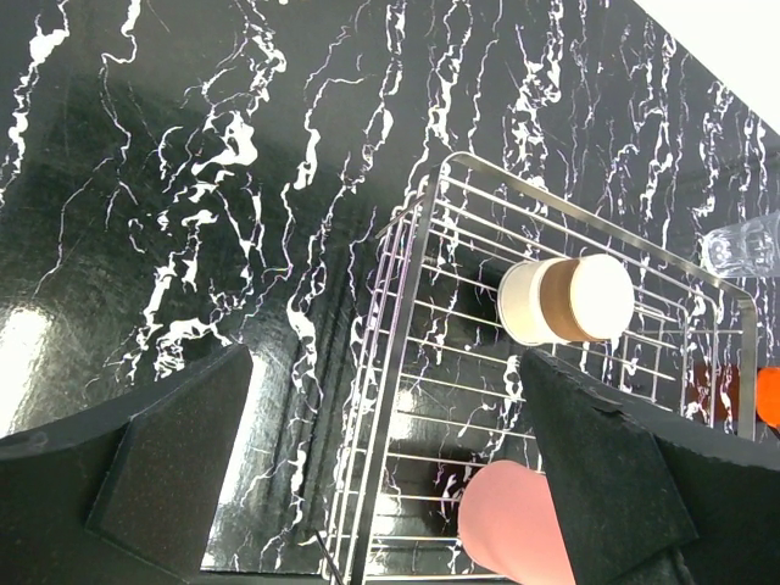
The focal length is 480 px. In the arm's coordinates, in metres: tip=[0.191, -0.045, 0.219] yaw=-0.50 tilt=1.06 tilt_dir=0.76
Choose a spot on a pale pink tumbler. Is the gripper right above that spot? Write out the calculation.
Pale pink tumbler: at (507, 523)
Going straight down, the gripper lands at: (240, 351)
Offset right in the picture: about 0.174 m
Offset up in the picture: about -0.119 m
Picture right, in the arm's axes = (cos(yaw), sin(yaw)) = (cos(-0.50), sin(-0.50)) = (0.878, -0.479)
Picture up, in the arm's axes = (-sin(yaw), cos(yaw)) = (0.479, 0.878)
Move = offset right * picture right + offset up * picture up = 0.174 * (0.878, -0.479) + (-0.119) * (0.479, 0.878) = (0.096, -0.188) m
Target = tip + move = (0.191, -0.045) + (0.096, -0.188) = (0.287, -0.233) m
Distance to move = sqrt(0.096^2 + (-0.188)^2) = 0.211 m
Lined up (within 0.02 m)? 0.211 >= 0.02, so no
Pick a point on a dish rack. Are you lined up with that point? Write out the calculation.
Dish rack: at (434, 411)
Going straight down, the gripper lands at: (240, 351)
Offset right in the picture: about 0.166 m
Offset up in the picture: about -0.049 m
Picture right, in the arm's axes = (cos(yaw), sin(yaw)) = (cos(-0.50), sin(-0.50)) = (0.878, -0.479)
Picture up, in the arm's axes = (-sin(yaw), cos(yaw)) = (0.479, 0.878)
Move = offset right * picture right + offset up * picture up = 0.166 * (0.878, -0.479) + (-0.049) * (0.479, 0.878) = (0.122, -0.123) m
Target = tip + move = (0.191, -0.045) + (0.122, -0.123) = (0.313, -0.168) m
Distance to move = sqrt(0.122^2 + (-0.123)^2) = 0.173 m
Lined up (within 0.02 m)? 0.173 >= 0.02, so no
